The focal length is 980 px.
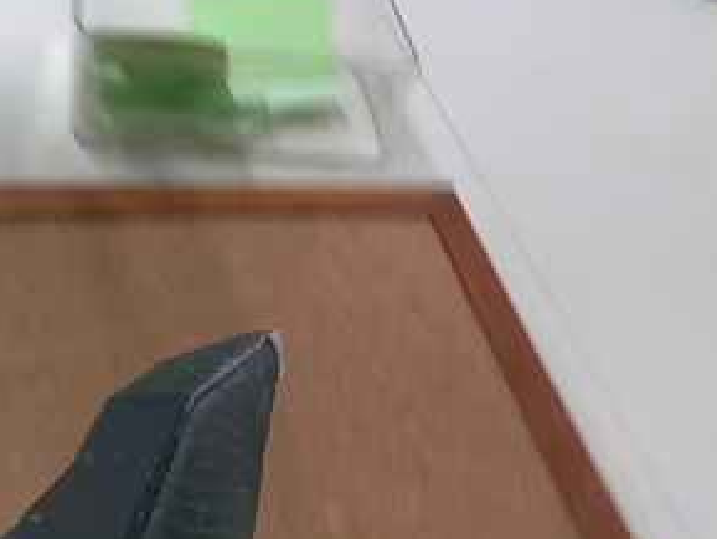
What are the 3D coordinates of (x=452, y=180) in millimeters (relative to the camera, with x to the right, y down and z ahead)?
(46, -42, 464)

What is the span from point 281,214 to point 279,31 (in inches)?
4.29

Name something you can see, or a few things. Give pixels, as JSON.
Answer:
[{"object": "clear box", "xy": [236, 48]}]

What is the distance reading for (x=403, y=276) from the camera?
1.295 ft

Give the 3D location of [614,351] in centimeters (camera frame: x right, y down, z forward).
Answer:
(10.7, 3.4, 40.1)

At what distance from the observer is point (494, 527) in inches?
12.39

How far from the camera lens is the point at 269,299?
369 millimetres

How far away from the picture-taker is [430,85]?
20.54 inches

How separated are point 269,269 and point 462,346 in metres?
0.080

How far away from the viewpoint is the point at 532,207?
46.4 centimetres

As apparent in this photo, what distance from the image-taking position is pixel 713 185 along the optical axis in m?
0.522

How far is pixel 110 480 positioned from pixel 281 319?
29.1cm

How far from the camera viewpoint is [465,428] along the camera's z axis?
13.49 inches

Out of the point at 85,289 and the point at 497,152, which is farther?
the point at 497,152

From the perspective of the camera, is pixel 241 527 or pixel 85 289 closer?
pixel 241 527

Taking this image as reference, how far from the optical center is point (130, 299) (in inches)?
13.93

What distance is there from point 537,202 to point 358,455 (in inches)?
7.57
